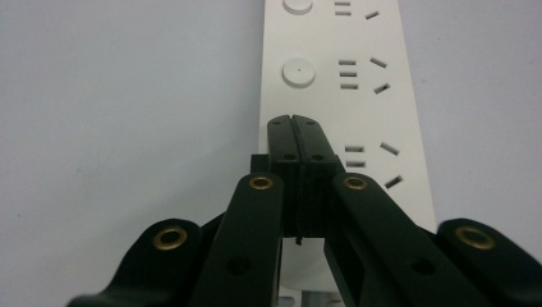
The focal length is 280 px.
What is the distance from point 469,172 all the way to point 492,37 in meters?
0.096

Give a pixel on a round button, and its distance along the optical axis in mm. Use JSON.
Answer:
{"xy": [298, 72], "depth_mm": 127}

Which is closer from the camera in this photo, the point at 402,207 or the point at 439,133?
the point at 402,207

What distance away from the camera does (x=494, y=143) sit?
0.487ft

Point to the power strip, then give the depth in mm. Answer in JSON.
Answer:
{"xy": [363, 101], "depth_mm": 124}

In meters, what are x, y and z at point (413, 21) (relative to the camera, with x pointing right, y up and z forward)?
(0.093, 0.086, 0.179)

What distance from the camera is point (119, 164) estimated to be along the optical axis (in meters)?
0.143

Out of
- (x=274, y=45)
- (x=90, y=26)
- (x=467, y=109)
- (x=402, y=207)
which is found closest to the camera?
(x=402, y=207)

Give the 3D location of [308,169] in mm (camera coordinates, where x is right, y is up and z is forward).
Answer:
(11, -4, 80)

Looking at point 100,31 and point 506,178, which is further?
point 100,31

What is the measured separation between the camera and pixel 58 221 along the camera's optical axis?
133 millimetres

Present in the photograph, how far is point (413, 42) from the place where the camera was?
173 mm

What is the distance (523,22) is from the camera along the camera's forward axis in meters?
0.178

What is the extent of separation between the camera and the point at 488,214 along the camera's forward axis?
13.5 cm

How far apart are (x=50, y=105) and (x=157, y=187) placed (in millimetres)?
83

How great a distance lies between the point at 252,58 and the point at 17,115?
0.136m

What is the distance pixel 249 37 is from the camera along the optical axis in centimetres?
17.3

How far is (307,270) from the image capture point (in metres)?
0.089

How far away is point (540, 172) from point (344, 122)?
0.112 metres
